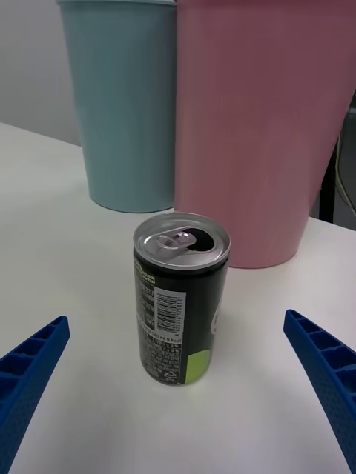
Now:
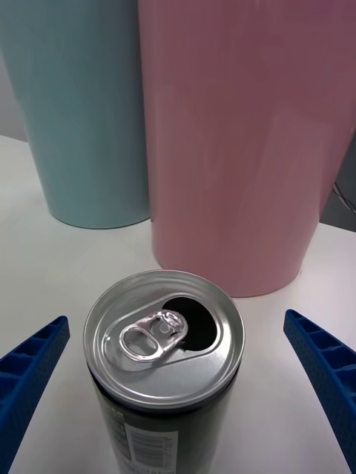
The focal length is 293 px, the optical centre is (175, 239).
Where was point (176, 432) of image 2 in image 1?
[184, 294]
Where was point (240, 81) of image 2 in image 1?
[246, 96]
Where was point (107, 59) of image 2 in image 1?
[152, 77]
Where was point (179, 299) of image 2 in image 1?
[192, 229]
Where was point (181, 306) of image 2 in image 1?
[193, 231]
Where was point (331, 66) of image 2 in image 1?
[310, 87]
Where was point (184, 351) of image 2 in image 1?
[193, 251]
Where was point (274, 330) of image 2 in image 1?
[268, 293]
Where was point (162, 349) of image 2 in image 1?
[180, 246]
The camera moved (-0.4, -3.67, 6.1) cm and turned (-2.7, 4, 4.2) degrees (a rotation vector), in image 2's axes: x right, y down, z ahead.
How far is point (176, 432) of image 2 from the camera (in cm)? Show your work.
Same point in image 1: (184, 294)
Lens distortion: too large to triangulate
Depth ≈ 8.5 cm
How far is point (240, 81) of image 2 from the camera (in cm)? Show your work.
Same point in image 1: (246, 96)
Lens distortion: small
Without the rotation = (246, 96) rotated by (2.7, -4, -4.2) degrees = (215, 76)
Shift in x = 215 - 240 = -25 px
Pixels from centre = 215 - 175 = 40 px
Depth = (focal length × move right - pixels from centre × move ahead) / shift = (293 × (-0.4) - 40 × 6.1) / (-25) = (-117.2 - 244) / (-25) = -361.2 / (-25) = 14.4 cm
